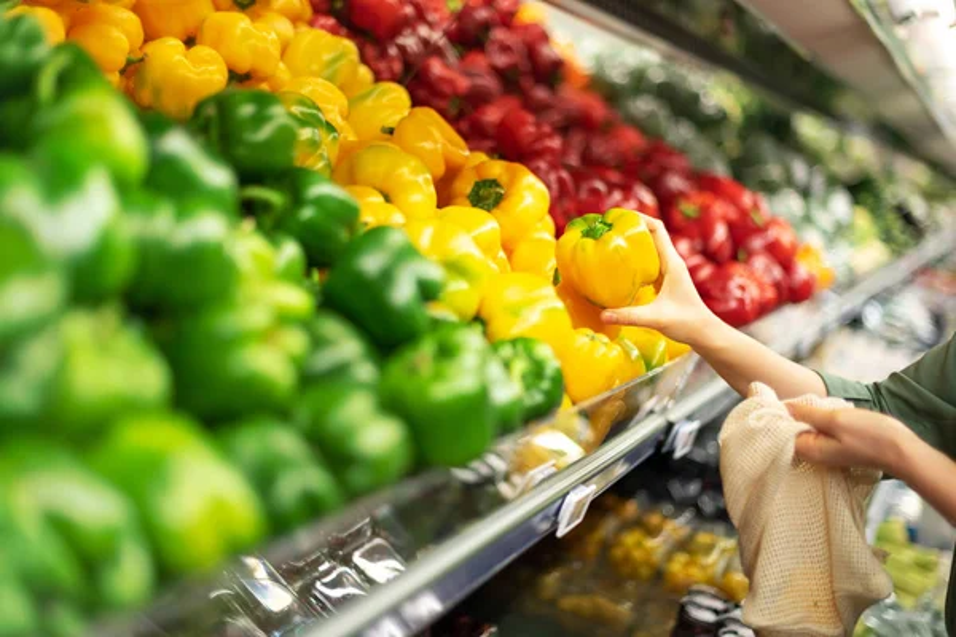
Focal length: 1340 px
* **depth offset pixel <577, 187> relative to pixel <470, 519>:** 2 ft
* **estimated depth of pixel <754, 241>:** 5 ft
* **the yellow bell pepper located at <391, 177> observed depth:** 4 ft
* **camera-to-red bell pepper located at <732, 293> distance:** 5 ft
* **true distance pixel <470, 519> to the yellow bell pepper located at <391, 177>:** 1 ft
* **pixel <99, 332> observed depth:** 2 ft
